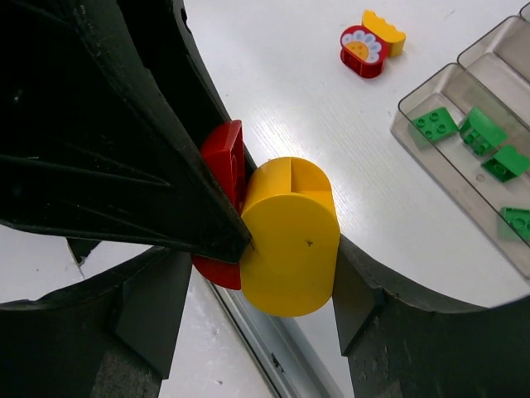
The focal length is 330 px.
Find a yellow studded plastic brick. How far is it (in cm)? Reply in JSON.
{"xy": [290, 215], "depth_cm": 11.6}
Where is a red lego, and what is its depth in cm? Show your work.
Location: (365, 51)
Opposite edges: (341, 35), (382, 66)
Apparent size = √((382 - 341)² + (66 - 35)²) = 51 px
True size ≈ 6.5 cm
Depth = focal length × true size / apparent size = 330 × 6.5 / 51 = 42.1 cm
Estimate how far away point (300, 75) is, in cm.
43.4
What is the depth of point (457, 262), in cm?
35.3
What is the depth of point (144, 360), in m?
0.093
